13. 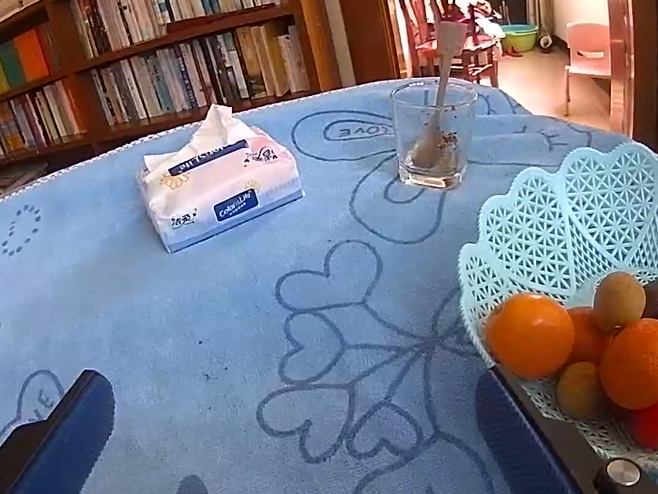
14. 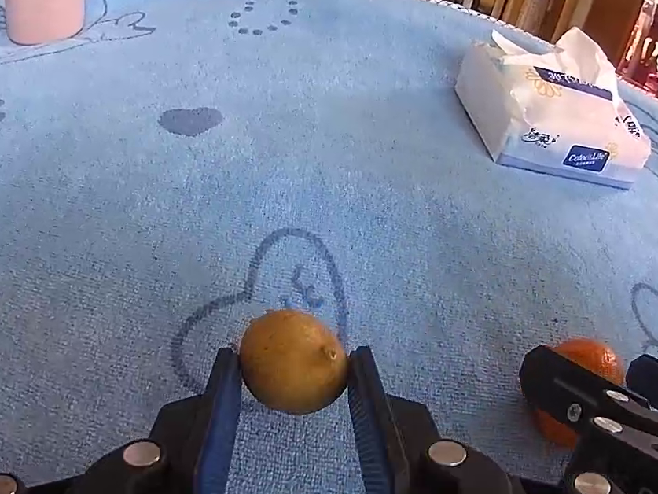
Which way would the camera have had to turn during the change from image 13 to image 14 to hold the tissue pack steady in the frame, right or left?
right
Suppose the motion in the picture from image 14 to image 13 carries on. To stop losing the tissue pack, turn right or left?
left
